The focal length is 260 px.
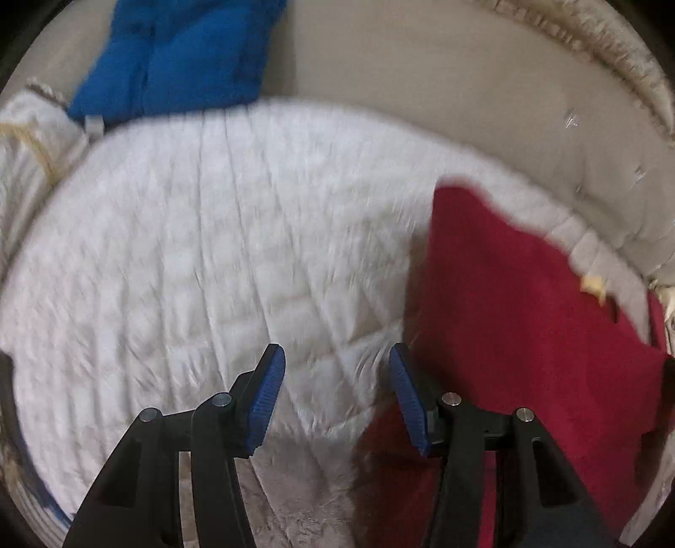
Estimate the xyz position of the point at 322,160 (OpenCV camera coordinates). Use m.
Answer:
(-0.014, -0.112, 0.217)

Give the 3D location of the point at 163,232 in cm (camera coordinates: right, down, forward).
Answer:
(-13.0, -3.7, 15.8)

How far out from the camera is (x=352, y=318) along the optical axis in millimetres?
142

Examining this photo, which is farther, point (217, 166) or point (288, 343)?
point (217, 166)

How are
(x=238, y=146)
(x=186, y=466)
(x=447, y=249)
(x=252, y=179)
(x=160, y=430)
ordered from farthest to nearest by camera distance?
(x=238, y=146), (x=252, y=179), (x=447, y=249), (x=186, y=466), (x=160, y=430)

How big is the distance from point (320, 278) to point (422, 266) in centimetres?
6.8

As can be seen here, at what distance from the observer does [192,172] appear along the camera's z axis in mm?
197

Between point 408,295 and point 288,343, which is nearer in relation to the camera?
point 288,343

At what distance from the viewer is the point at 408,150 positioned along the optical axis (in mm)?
251

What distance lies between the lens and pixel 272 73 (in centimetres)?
31.9

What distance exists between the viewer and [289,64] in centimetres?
30.2

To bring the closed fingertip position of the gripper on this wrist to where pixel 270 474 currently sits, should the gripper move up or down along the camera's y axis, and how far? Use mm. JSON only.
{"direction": "down", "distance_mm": 54}

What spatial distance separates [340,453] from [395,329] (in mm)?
73

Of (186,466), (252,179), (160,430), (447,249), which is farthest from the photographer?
(252,179)

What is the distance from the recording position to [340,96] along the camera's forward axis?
0.325m

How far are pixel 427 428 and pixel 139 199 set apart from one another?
0.866ft

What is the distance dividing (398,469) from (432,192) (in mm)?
214

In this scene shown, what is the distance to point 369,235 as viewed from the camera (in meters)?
0.174

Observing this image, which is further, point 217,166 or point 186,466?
point 217,166

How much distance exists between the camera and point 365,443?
0.351 feet

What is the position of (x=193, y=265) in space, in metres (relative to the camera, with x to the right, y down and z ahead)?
(-0.092, -0.011, 0.147)

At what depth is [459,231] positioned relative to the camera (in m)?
0.147

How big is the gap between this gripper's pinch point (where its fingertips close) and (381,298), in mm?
41

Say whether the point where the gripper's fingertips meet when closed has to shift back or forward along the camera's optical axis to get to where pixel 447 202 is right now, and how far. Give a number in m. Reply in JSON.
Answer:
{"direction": "forward", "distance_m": 0.023}

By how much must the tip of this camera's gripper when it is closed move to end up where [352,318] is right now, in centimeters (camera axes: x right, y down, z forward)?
(0.8, -1.5, 1.1)

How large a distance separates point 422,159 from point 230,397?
0.890ft

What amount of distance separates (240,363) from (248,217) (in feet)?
0.336
